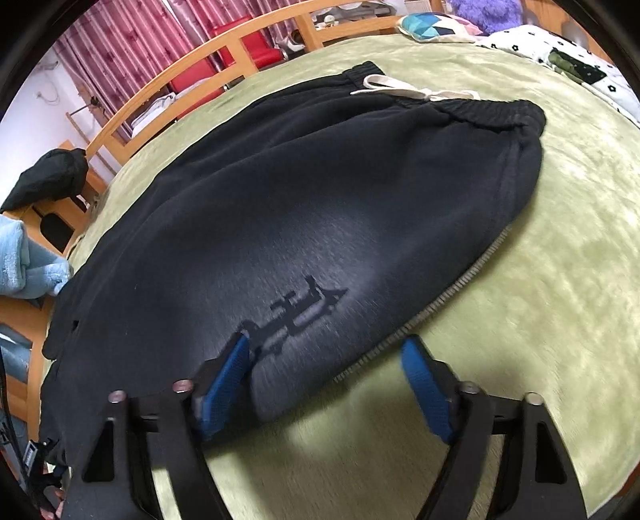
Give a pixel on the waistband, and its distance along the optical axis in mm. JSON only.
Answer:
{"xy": [480, 112], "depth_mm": 154}

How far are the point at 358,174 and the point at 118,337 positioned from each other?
0.266 metres

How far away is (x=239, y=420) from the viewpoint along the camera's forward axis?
0.330ft

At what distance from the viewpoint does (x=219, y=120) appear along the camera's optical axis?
1.588 feet

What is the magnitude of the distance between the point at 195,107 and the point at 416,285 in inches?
42.98

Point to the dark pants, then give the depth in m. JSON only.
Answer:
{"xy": [304, 208], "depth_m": 0.168}

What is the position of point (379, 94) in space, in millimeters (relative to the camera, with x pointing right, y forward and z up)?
(61, 217, 198)

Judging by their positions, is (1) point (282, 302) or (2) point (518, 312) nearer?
(2) point (518, 312)

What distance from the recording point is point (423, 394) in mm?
79

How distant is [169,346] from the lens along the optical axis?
154mm

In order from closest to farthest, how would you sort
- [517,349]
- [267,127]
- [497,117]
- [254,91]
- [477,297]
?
[517,349]
[477,297]
[497,117]
[267,127]
[254,91]

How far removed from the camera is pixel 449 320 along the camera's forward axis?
0.361 feet

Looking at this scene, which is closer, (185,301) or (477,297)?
(477,297)

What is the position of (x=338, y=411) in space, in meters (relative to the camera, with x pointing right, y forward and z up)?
(0.007, 0.105, -0.067)

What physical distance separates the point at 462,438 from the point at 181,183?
0.399 m

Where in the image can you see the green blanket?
[560,280]

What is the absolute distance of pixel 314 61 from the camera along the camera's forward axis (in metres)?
0.561

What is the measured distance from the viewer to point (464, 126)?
0.161 meters

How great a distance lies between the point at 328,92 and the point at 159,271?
0.314 metres

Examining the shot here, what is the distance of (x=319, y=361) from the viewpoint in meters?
0.098
